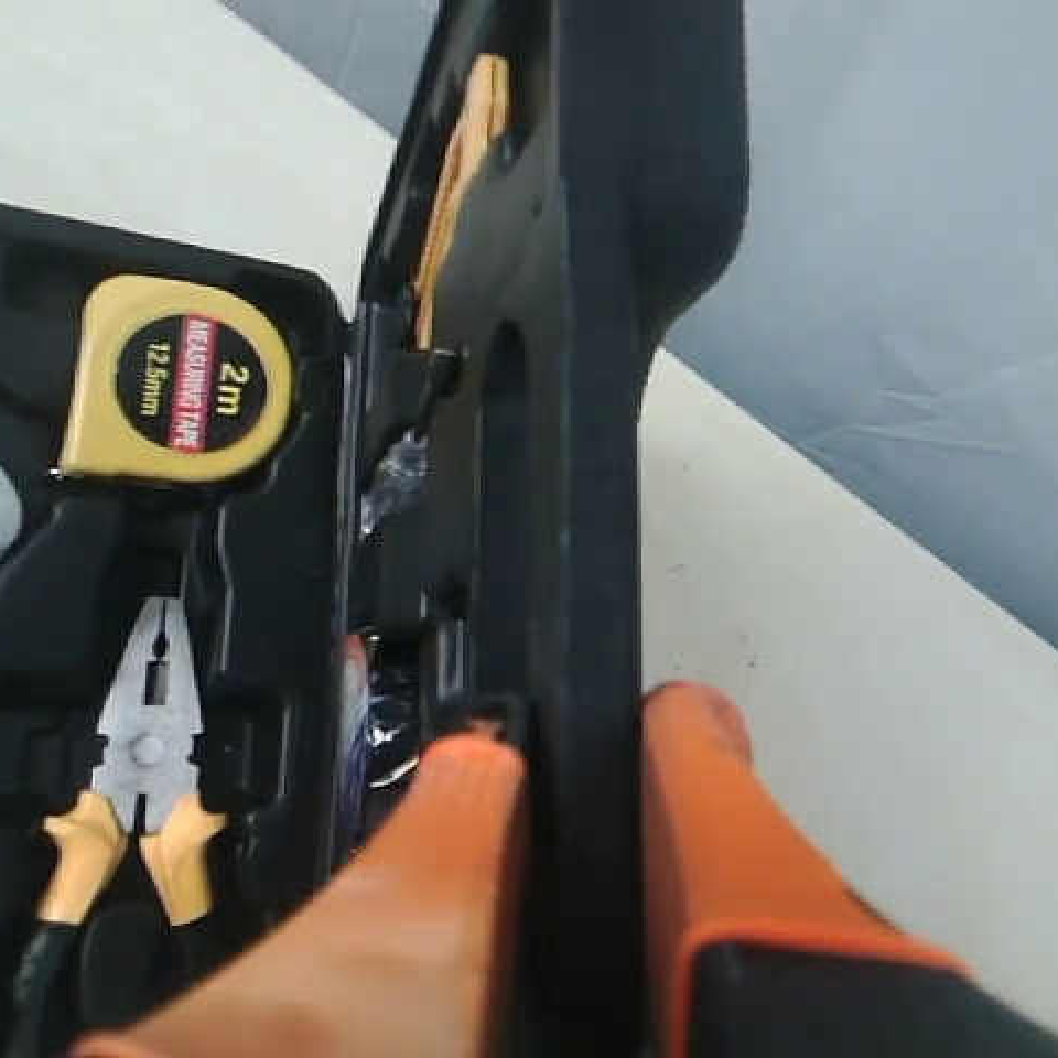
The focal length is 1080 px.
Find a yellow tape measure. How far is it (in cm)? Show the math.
Position in the image: (181, 397)
Edges: (167, 481), (198, 285)
Apparent size = √((198 − 167)² + (481 − 285)²) = 198 px
Actual size ≈ 5.7 cm
Depth = focal length × actual size / apparent size = 1080 × 5.7 / 198 = 31.1 cm
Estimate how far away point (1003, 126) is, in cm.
37.2
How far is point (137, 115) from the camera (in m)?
0.345
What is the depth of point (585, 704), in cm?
10.3
